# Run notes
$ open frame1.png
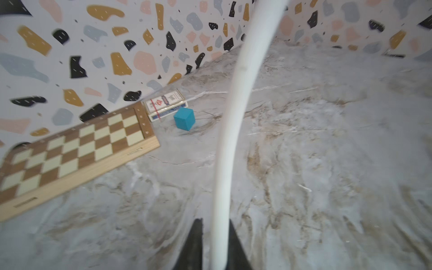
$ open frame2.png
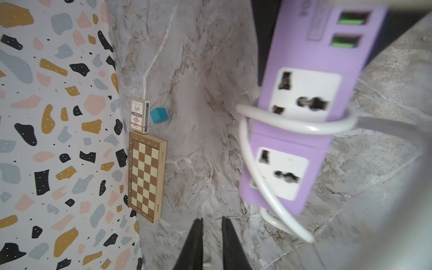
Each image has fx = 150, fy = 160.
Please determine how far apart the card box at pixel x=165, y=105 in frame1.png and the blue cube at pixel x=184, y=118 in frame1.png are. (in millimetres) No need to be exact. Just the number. 78
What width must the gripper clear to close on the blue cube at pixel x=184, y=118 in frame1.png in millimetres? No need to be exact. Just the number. 43
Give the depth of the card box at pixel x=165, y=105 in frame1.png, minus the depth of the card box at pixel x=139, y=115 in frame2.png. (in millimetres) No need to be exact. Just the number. -98
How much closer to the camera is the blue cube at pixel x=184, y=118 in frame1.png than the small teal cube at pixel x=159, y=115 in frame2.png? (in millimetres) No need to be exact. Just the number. 103
